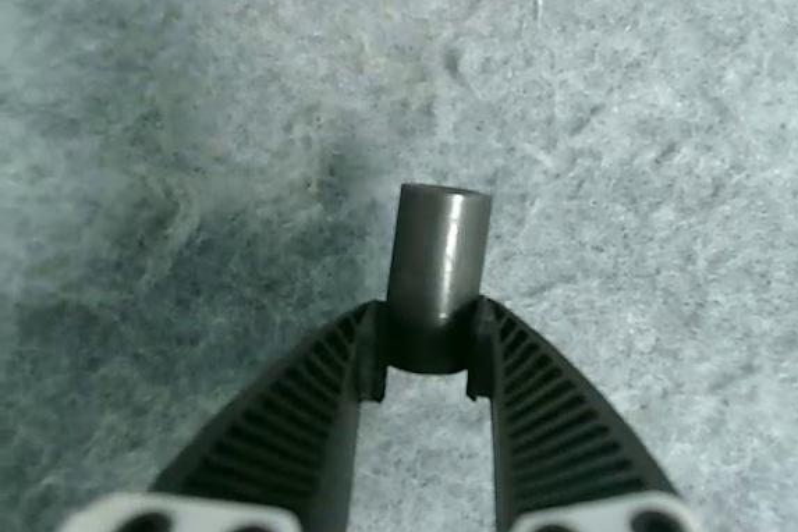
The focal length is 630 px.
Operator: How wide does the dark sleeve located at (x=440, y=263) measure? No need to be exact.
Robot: 2 cm
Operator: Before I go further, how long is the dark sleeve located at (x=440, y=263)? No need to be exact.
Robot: 4 cm
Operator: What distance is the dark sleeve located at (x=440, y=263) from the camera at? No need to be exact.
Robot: 12 cm
